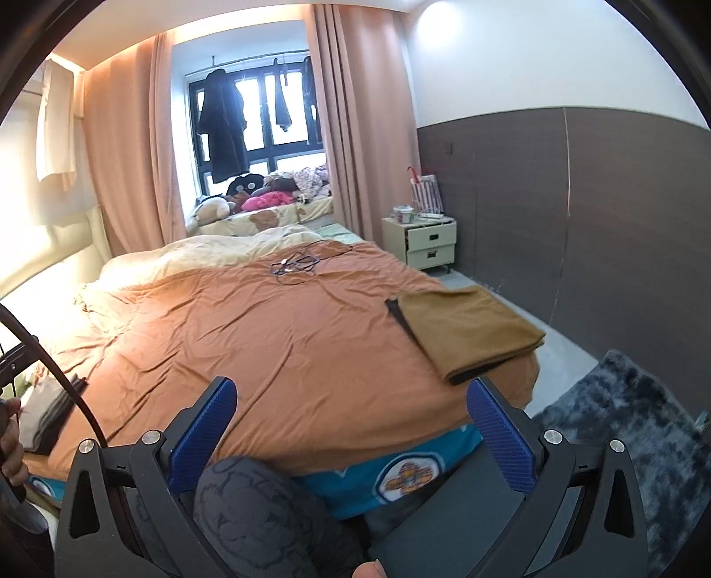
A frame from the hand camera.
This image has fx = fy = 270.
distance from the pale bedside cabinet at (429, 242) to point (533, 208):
77 centimetres
